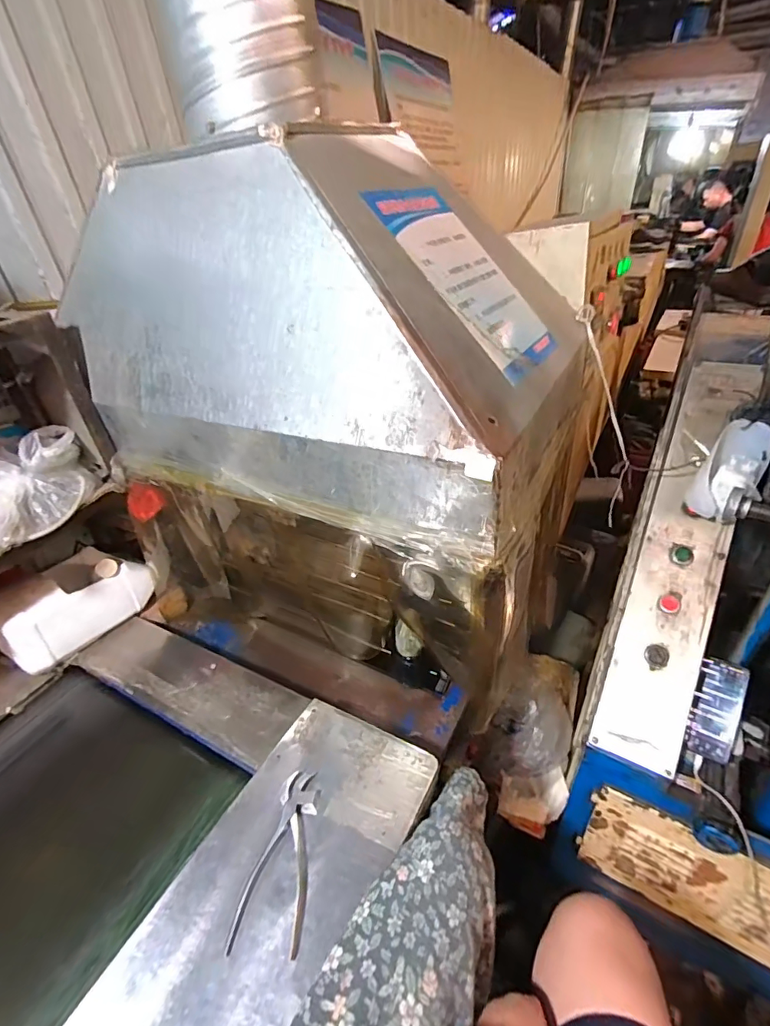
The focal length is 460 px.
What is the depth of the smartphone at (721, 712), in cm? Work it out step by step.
Edges: (728, 664), (705, 759)
Physical span across the line of sight ≈ 16.5 cm
Span in pixels = √((728 − 705)² + (759 − 664)²) = 98 px
Depth = focal length × physical span / span in pixels = 460 × 16.5 / 98 = 77.4 cm
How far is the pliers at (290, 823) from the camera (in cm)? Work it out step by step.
Edges: (318, 788), (289, 960)
Physical span across the line of sight ≈ 21.2 cm
Span in pixels = √((318 − 289)² + (960 − 788)²) = 174 px
Depth = focal length × physical span / span in pixels = 460 × 21.2 / 174 = 56.0 cm
